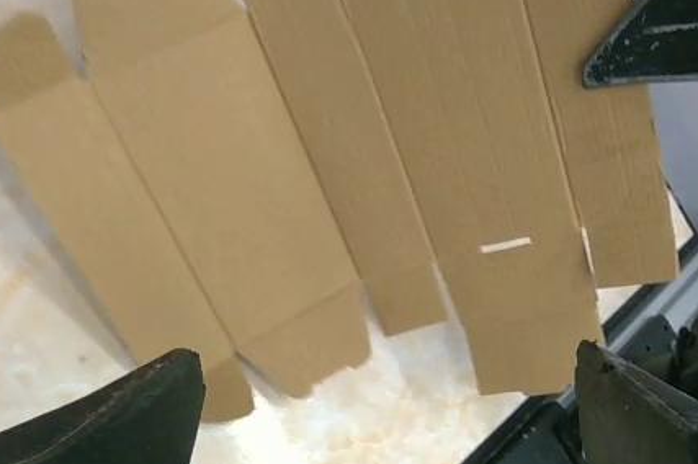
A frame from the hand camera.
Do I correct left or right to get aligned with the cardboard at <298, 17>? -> left
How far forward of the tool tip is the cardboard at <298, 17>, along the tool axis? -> about 22.7 cm
